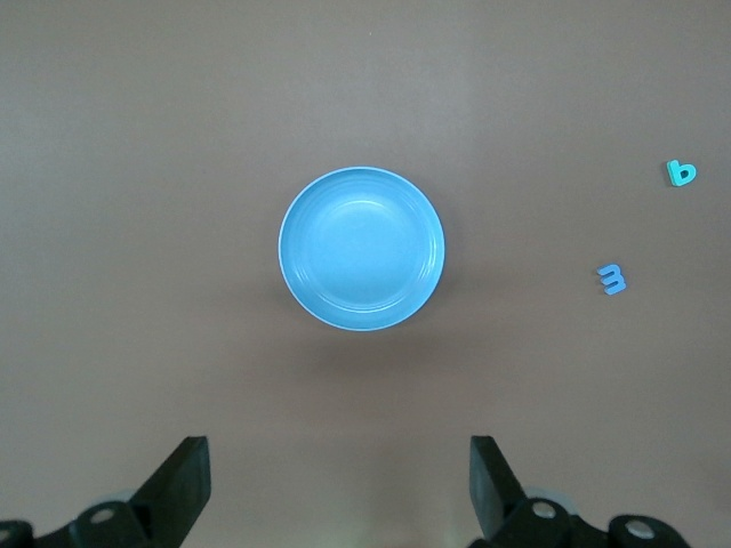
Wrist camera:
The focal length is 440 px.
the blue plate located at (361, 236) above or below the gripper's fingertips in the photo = Above
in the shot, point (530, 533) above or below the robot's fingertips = Below
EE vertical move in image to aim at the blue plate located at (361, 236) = Up
